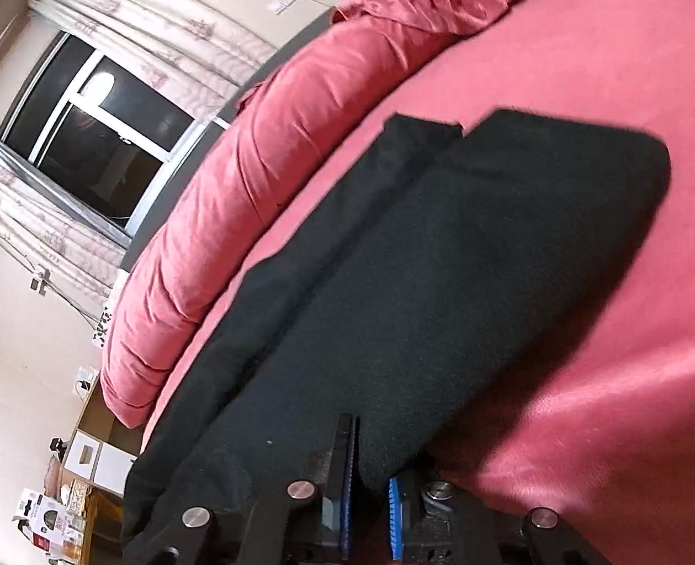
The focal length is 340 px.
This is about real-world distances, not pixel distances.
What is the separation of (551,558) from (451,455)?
0.256 ft

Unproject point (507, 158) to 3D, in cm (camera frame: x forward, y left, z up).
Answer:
(17.1, -9.0, 7.5)

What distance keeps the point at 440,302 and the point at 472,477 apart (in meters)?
0.074

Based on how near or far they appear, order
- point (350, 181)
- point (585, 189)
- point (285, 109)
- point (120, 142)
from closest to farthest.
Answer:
point (585, 189) < point (350, 181) < point (285, 109) < point (120, 142)

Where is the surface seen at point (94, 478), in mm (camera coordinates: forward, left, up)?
(1082, 1254, -866)

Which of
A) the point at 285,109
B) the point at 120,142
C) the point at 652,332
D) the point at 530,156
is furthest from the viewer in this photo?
the point at 120,142

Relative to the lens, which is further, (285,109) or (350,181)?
(285,109)

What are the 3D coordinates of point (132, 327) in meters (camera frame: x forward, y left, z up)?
(0.637, 0.476, -0.082)

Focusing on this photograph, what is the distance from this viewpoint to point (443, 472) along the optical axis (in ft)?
0.381

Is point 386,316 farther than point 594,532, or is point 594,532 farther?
point 386,316

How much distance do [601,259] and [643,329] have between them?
0.033m

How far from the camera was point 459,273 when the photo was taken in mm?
143

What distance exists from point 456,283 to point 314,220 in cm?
23.4

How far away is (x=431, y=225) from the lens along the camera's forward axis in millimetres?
178

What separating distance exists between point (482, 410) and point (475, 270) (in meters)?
0.059

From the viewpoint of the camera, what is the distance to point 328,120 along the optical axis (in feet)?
1.841

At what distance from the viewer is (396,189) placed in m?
0.255

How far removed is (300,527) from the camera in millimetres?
63

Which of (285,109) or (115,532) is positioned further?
(115,532)

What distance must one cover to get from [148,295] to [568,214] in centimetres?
72.8

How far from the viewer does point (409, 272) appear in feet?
0.556

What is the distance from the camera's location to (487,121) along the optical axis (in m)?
0.208

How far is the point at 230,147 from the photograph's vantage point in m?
0.598
